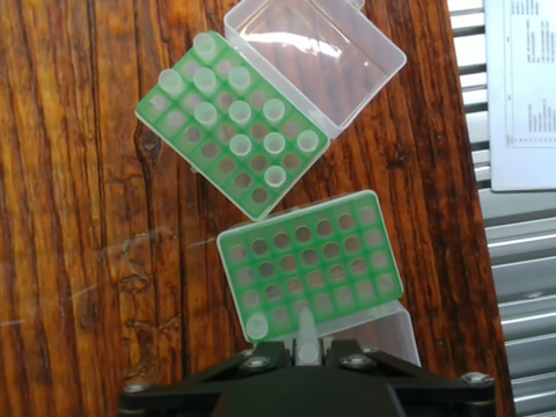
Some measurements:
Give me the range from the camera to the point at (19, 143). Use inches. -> Depth: 20.7 in.
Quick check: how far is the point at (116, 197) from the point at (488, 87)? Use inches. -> It comes to 15.4 in.
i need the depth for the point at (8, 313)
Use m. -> 0.522 m from the camera.
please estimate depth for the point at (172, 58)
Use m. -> The point at (172, 58) sits about 0.528 m away.
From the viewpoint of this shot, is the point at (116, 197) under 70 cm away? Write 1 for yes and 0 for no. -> 1
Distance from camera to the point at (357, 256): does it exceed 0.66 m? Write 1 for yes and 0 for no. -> 0
